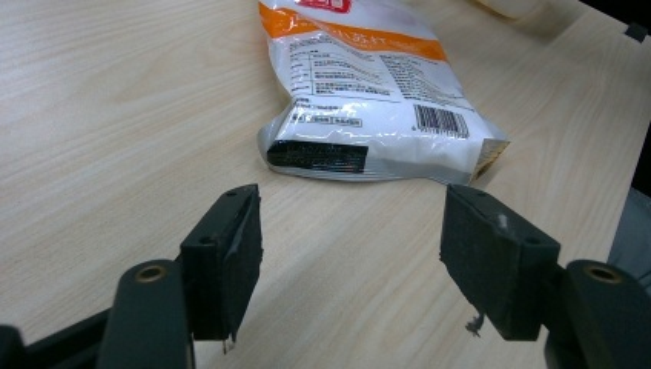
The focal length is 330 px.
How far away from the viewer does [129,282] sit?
0.208ft

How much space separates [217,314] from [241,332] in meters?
0.060

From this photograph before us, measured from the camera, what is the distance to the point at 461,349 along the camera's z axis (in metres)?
0.137

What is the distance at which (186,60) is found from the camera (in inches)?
8.05

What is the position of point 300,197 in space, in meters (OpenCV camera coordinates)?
(-0.013, 0.006, 0.164)

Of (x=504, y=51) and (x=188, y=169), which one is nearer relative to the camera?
(x=188, y=169)

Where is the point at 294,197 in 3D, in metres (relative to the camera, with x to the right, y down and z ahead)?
(-0.015, 0.006, 0.163)

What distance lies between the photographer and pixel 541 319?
7.0 cm

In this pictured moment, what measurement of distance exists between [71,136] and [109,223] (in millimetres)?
54

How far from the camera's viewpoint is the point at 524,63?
296 millimetres

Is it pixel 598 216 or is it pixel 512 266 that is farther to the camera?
pixel 598 216

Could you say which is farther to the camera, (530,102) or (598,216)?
(530,102)

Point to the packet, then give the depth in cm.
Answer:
(376, 99), 17.4 cm

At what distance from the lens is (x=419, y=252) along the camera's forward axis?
160mm

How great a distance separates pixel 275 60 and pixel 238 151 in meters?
0.061

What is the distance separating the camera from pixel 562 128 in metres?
0.250

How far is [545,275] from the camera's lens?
68mm

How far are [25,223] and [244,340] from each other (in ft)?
0.319
